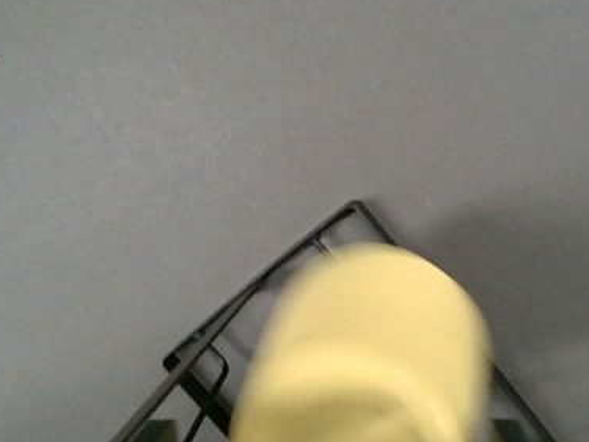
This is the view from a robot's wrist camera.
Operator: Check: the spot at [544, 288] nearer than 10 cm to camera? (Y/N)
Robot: N
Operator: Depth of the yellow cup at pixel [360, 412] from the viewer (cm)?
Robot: 15.2 cm
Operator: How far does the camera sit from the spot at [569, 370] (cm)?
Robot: 28.3 cm
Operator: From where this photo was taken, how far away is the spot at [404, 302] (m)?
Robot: 0.187 m
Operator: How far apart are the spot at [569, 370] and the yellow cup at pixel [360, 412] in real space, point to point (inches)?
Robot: 7.0 in
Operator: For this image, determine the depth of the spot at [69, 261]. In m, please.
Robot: 0.330 m
